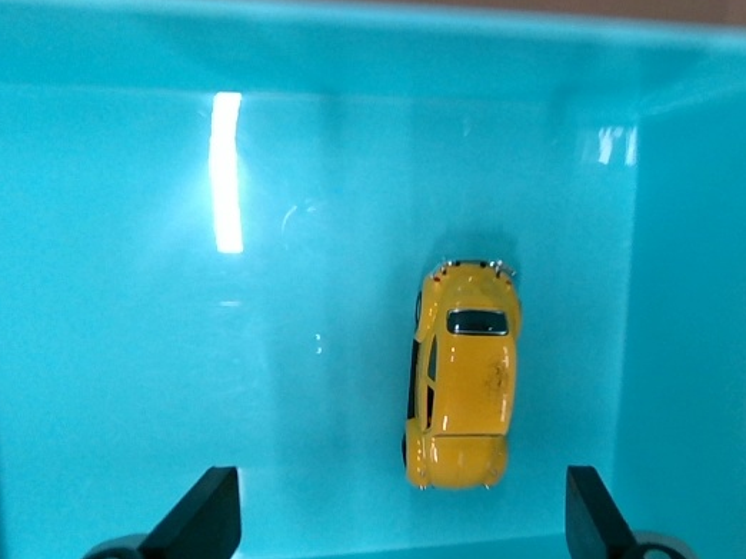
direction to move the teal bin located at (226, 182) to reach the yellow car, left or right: right
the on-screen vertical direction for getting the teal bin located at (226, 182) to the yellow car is down
